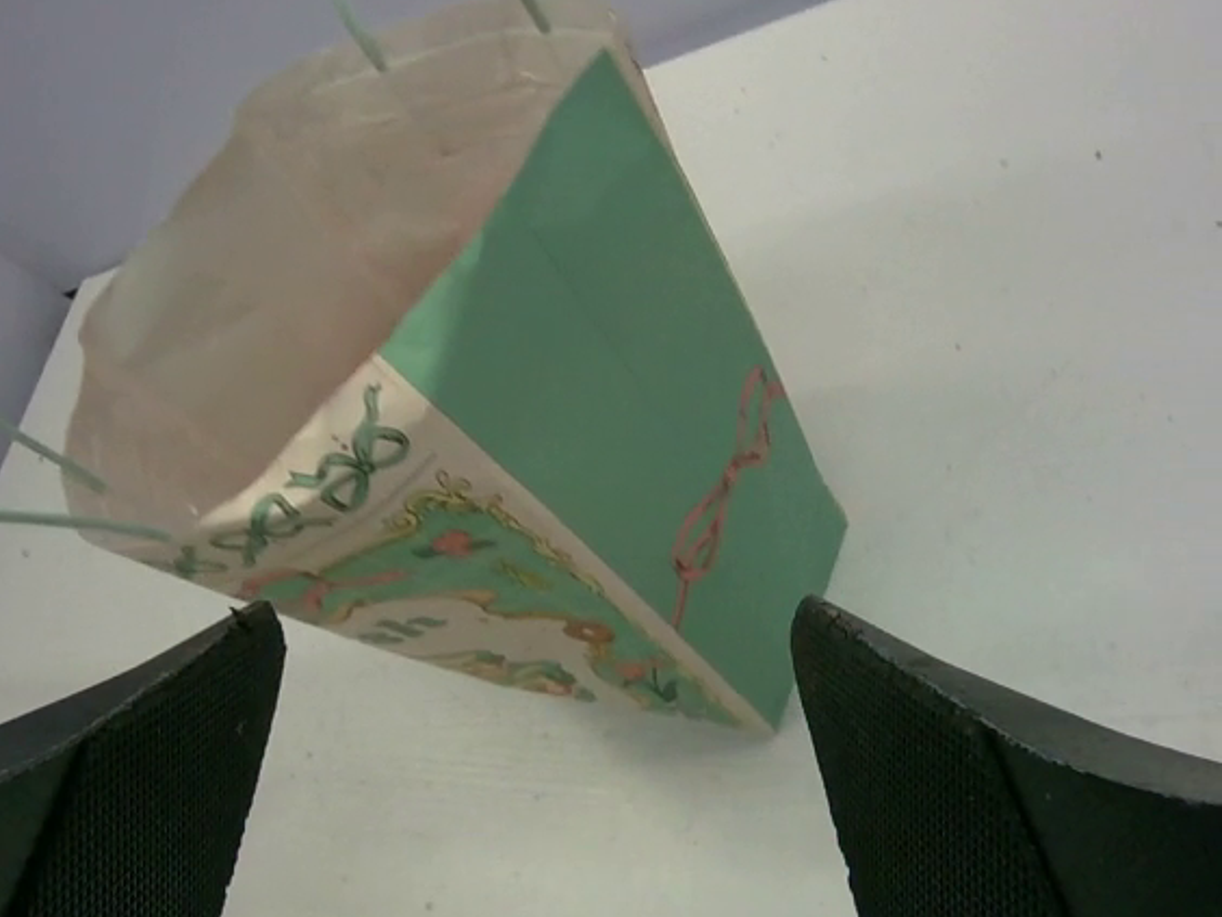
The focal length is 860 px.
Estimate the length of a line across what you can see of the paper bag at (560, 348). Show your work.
Actual size: about 26.2 cm
Edge pixels: (169, 218), (798, 428)
Size in pixels = sqrt((798 - 169)^2 + (428 - 218)^2) = 663 px
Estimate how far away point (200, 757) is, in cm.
10.9
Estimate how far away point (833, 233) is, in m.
0.492
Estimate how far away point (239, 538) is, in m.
0.215
